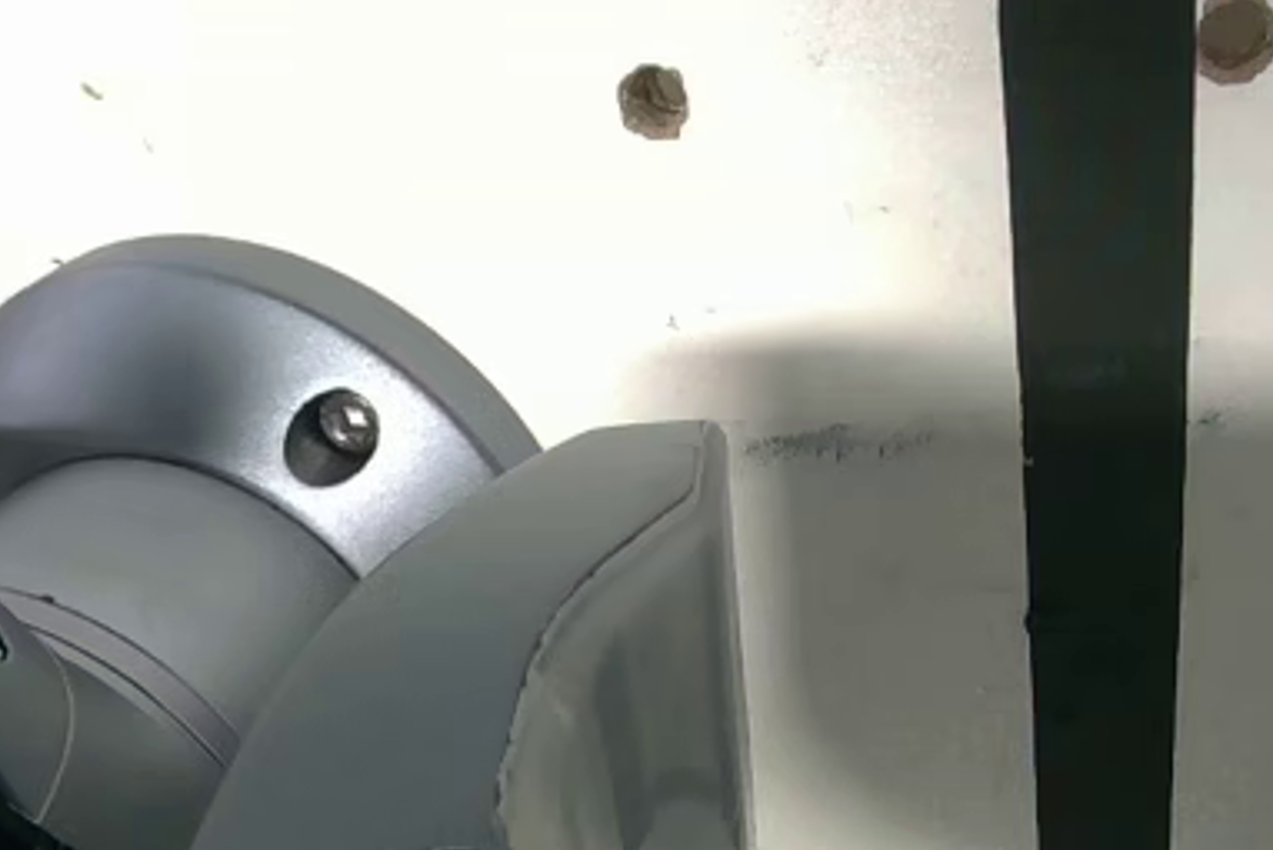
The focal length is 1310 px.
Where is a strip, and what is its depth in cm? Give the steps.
Position in the image: (1111, 421)
Opposite edges: (1024, 434), (1184, 438)
Size in pixels = √((1184 − 1024)² + (438 − 434)²) = 160 px
Actual size ≈ 1.9 cm
Depth = focal length × actual size / size in pixels = 1310 × 1.9 / 160 = 15.6 cm
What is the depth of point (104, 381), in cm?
17.2
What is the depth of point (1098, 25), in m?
0.14
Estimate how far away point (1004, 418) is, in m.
0.17
